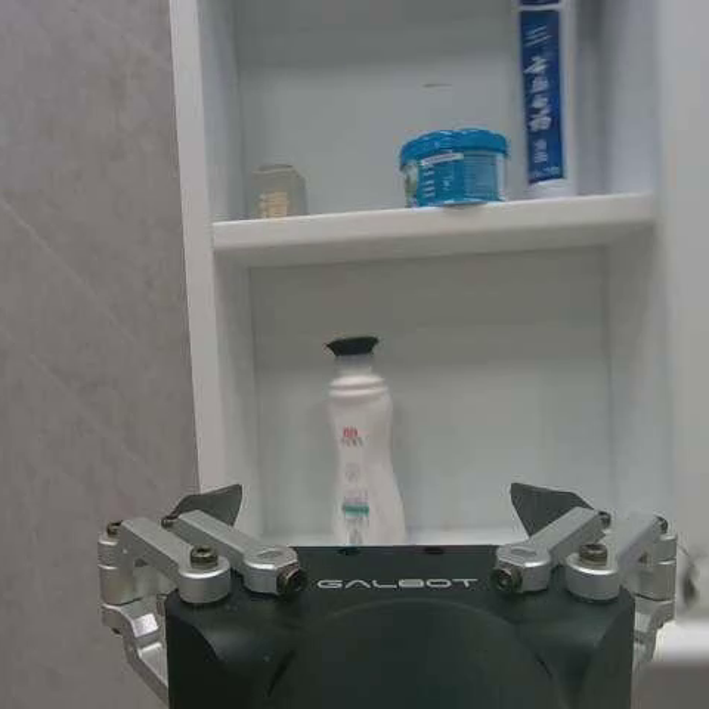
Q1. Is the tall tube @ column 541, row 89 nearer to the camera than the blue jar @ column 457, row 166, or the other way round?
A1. The blue jar.

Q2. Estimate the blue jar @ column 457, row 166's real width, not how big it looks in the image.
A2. 62 millimeters.

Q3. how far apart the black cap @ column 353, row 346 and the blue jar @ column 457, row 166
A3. 126 millimeters.

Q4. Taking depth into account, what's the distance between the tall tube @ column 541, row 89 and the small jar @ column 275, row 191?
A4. 194 millimeters.

